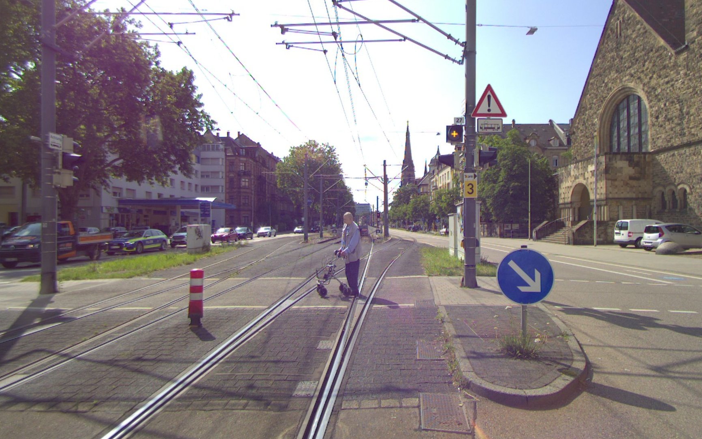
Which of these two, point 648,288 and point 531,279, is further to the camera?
point 648,288

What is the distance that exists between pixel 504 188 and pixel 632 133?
63.9 ft

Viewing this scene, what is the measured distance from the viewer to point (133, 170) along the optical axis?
34807 millimetres

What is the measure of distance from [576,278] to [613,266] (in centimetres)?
463

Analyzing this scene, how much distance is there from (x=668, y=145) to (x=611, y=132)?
325 inches

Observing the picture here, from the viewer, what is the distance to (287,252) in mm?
18674

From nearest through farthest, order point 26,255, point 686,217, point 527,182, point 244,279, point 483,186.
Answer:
point 244,279 → point 26,255 → point 686,217 → point 527,182 → point 483,186

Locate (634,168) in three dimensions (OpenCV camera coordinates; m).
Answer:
(21.98, -3.79, 30.04)

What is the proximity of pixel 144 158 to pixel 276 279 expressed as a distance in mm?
30734

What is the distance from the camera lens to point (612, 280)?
10036mm

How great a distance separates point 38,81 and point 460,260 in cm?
1210

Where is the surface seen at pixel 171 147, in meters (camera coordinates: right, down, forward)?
(-16.10, -6.20, 36.54)

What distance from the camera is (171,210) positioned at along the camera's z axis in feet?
235

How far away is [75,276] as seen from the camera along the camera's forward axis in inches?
450

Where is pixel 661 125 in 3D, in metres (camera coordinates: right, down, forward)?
(22.98, -6.69, 28.52)

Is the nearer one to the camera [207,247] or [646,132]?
[207,247]

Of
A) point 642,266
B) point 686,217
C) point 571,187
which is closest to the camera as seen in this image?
point 642,266

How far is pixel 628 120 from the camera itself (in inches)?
1307

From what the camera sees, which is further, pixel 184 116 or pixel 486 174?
pixel 486 174

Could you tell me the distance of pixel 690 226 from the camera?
72.1ft

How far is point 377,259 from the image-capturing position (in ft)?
49.0

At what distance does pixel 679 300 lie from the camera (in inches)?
292

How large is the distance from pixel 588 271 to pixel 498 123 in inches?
238
